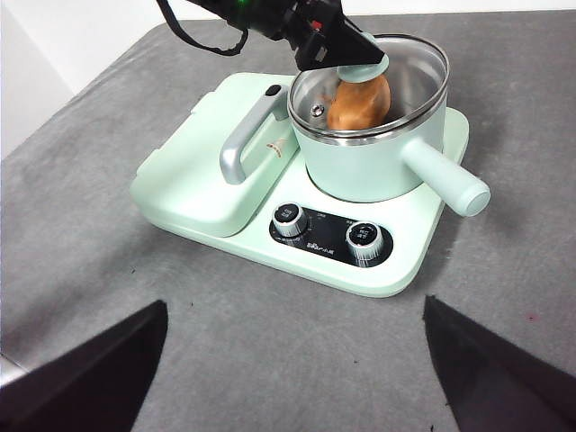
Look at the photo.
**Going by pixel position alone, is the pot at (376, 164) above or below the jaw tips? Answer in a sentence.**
In the frame, the pot at (376, 164) is above the jaw tips.

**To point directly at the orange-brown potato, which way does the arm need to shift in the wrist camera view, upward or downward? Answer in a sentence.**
To aim directly at the orange-brown potato, the end effector must shift, in its own camera frame, up.

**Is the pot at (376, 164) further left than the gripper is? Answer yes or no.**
No

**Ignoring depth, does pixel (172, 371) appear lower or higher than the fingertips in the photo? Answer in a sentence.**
In the photo, pixel (172, 371) appears lower than the fingertips.

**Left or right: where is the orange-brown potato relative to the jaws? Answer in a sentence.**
Horizontally, the orange-brown potato is offset from the gripper to the right.

